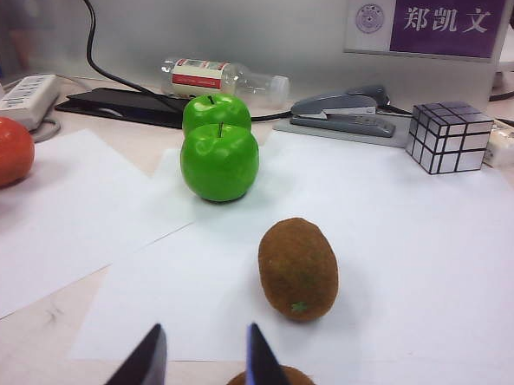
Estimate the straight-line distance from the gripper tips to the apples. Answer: 27.2 cm
